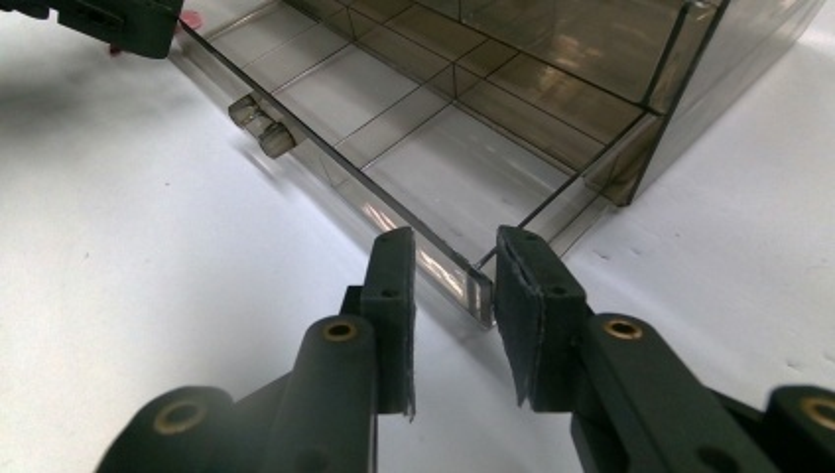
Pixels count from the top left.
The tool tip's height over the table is 2.4 centimetres.
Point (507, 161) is 0.0 centimetres above the table.
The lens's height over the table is 12.1 centimetres.
